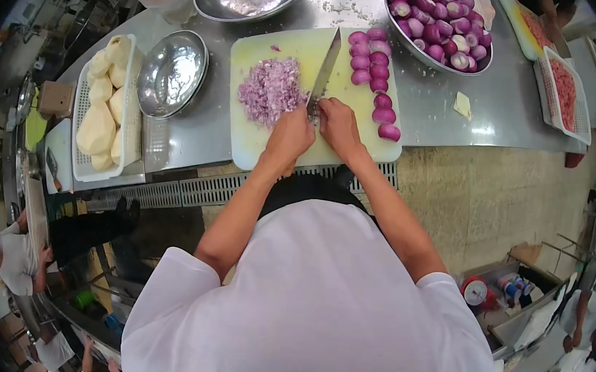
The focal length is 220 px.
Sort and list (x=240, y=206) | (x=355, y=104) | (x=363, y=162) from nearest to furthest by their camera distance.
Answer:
(x=240, y=206)
(x=363, y=162)
(x=355, y=104)

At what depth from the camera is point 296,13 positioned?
0.479 metres

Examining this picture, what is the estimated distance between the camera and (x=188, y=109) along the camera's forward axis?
1.828 ft

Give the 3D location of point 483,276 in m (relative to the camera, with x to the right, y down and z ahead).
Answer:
(1.588, 0.765, 1.301)

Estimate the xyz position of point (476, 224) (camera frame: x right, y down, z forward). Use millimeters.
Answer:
(1483, 305, 1405)

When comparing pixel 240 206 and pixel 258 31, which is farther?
pixel 258 31

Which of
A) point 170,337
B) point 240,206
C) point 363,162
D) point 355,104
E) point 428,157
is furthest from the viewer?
point 428,157

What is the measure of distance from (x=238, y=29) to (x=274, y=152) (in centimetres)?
42.5

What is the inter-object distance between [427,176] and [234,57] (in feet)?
4.658

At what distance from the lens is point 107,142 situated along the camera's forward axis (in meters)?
0.469

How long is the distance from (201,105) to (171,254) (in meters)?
0.426

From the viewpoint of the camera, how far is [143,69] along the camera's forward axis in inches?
18.52

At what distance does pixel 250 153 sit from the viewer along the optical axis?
500 mm

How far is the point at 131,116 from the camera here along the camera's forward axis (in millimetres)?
482

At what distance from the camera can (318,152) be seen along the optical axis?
519 millimetres

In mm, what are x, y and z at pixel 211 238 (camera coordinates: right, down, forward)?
(-146, 87, 348)

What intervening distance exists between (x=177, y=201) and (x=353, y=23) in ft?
5.263

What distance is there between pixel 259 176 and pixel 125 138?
0.430 metres

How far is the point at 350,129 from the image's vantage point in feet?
1.314

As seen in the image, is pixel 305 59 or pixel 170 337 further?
pixel 305 59

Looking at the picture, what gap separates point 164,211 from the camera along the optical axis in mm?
1581

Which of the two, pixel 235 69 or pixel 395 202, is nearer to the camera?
pixel 395 202

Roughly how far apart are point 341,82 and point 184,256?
1.524 ft
